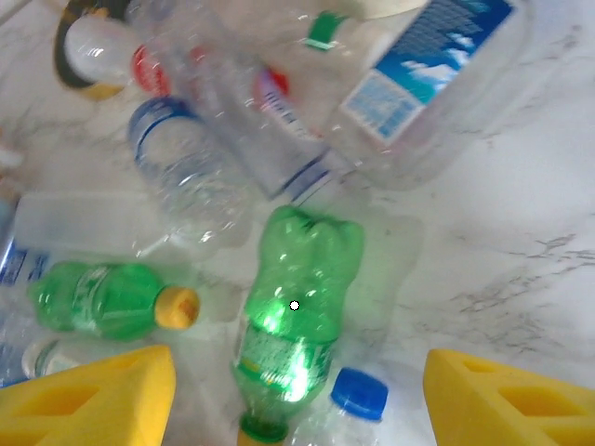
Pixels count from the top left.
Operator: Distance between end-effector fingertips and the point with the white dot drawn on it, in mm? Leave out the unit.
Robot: 109
